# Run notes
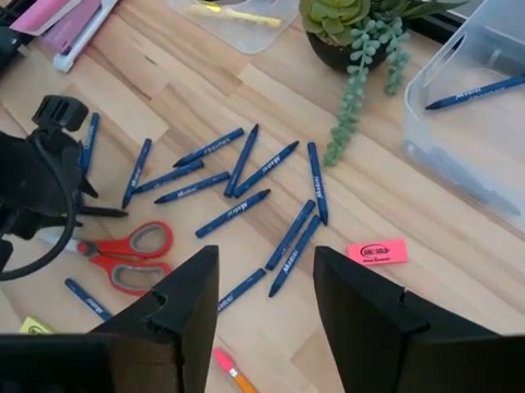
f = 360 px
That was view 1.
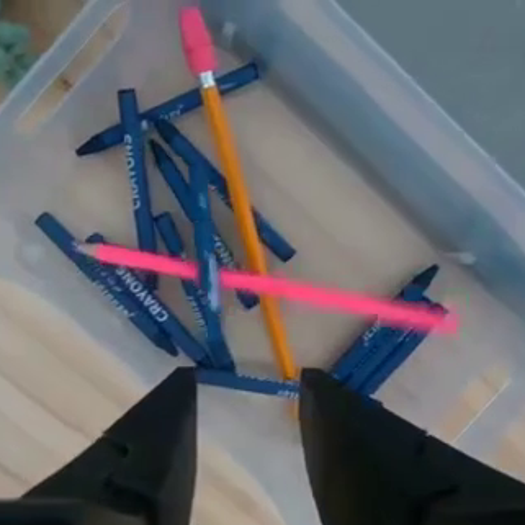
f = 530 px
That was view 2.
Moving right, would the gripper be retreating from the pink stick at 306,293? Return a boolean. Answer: false
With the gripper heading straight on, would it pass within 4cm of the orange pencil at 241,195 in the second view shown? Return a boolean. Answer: true
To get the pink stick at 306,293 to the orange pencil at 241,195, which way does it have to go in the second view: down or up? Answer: up
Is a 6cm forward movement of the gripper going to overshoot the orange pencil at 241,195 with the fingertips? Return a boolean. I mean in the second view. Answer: false
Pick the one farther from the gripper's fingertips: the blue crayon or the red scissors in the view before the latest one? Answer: the red scissors
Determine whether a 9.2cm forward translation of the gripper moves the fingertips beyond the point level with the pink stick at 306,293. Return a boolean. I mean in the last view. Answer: false
